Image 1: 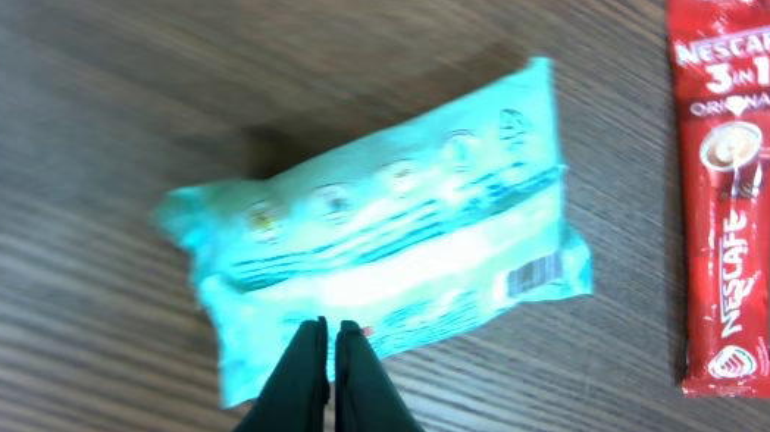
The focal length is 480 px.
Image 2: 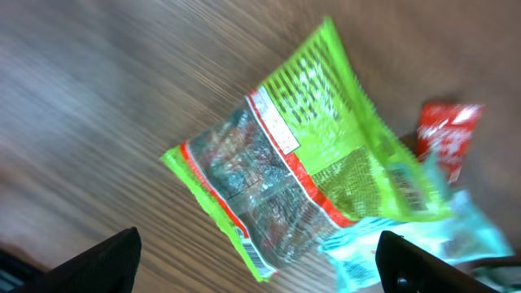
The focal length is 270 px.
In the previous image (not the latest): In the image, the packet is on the right.
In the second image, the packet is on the right.
